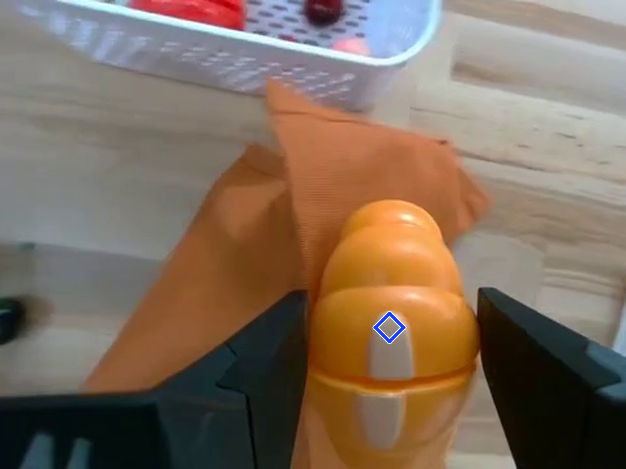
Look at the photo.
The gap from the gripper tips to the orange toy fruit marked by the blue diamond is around 2 centimetres.
